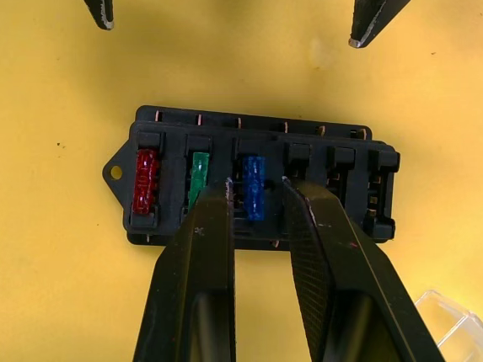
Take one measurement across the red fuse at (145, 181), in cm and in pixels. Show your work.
Real size ≈ 2.2 cm
Opposite edges: (142, 214), (149, 149)
Size in pixels = √((149 − 142)² + (214 − 149)²) = 65 px
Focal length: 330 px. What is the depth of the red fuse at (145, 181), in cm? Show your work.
Distance from the camera = focal length × real size ÷ size in pixels = 330 × 2.2 ÷ 65 = 11.2 cm
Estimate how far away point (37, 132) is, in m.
0.124
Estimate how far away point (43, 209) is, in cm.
12.4
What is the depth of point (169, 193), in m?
0.114
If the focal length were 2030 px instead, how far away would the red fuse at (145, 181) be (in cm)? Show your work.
Distance from the camera = focal length × real size ÷ size in pixels = 2030 × 2.2 ÷ 65 = 68.7 cm
